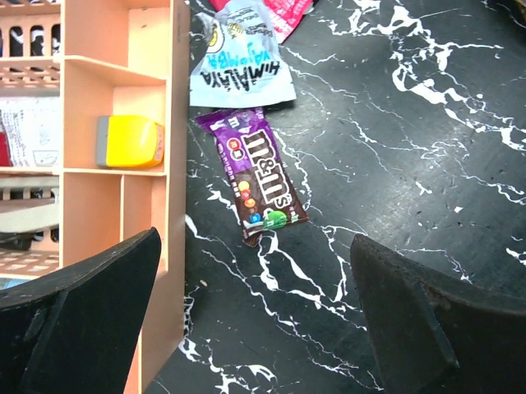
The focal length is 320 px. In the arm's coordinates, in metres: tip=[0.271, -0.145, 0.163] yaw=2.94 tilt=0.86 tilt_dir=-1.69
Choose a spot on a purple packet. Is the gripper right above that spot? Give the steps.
Purple packet: at (267, 201)
Going straight down, the gripper lands at: (270, 218)
Gap right in the image ≈ -0.003 m
Gap up in the image ≈ 0.015 m
Image right, in the arm's axes = (cos(yaw), sin(yaw)) = (cos(2.94), sin(2.94)) = (-0.980, 0.200)
Image up, in the arm's axes = (-sin(yaw), cos(yaw)) = (-0.200, -0.980)
Move = gap right × image right + gap up × image up = -0.003 × (-0.980, 0.200) + 0.015 × (-0.200, -0.980) = (0.000, -0.015) m
Target = tip + move = (0.271, -0.145) + (0.000, -0.015) = (0.271, -0.160) m
Distance to move = √(0.000² + (-0.015)²) = 0.015 m
Lined up (within 0.02 m)? 0.015 < 0.02, so yes
